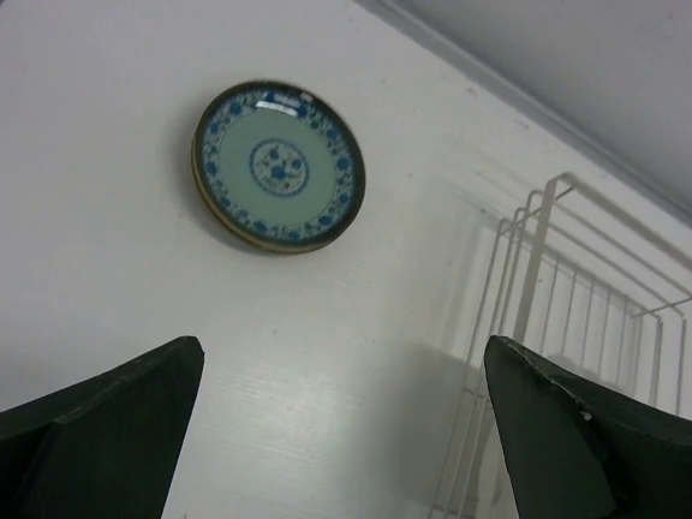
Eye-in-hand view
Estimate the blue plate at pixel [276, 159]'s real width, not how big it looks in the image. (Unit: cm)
14.6 cm
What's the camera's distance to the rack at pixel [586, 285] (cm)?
56.5 cm
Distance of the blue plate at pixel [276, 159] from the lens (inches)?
15.7 in
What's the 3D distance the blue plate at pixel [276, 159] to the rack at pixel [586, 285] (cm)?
39.9 cm
